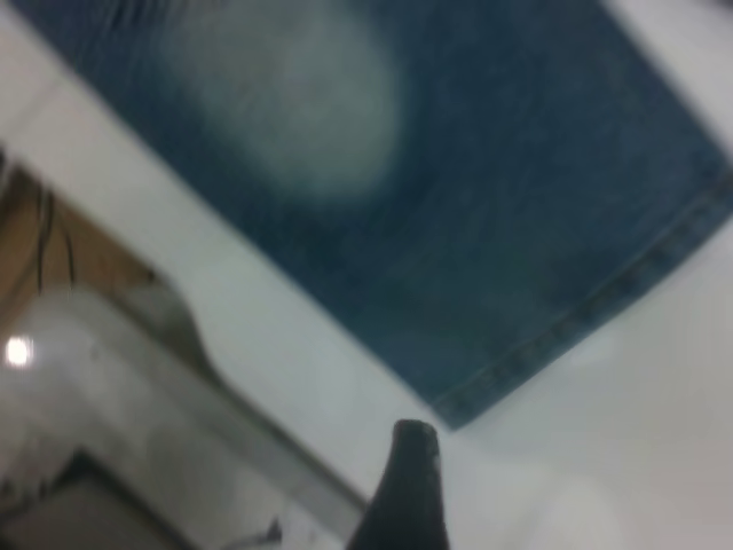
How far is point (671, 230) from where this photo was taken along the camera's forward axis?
32.6 centimetres

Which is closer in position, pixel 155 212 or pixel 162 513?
pixel 155 212

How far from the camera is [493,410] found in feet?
1.128

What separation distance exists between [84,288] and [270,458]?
0.272 m

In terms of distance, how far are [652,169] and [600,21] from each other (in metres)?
0.074

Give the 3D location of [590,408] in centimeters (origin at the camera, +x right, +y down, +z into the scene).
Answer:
(11.0, 6.1, 33.5)

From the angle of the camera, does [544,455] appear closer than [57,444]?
Yes

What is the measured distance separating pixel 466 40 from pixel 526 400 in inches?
6.99

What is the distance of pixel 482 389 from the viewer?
0.344 metres

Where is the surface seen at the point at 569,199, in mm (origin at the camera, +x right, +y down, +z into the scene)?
(100, -39, 335)

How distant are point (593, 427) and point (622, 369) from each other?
0.031 m

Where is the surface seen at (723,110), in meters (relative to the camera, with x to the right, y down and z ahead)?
(0.167, -0.079, 0.324)

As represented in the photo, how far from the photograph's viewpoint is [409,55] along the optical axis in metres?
0.348

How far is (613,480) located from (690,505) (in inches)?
1.40

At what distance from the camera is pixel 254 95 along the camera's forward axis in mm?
368

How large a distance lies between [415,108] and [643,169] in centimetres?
11.2

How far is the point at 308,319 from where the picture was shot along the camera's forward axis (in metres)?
0.362

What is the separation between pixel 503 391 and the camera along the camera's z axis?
1.123 ft

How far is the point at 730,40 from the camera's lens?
0.323m

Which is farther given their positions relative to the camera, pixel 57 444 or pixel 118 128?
pixel 57 444

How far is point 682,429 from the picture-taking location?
0.327 m
